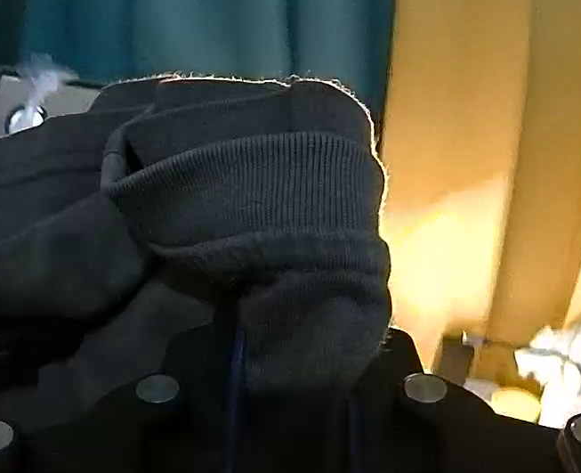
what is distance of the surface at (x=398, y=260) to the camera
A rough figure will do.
24 in
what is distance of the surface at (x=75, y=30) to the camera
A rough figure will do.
28 in
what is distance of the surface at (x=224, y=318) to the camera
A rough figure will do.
4 in
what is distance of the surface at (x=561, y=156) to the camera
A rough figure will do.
20 in
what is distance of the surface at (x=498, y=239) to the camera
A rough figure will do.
21 in
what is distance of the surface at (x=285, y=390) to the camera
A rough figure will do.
4 in
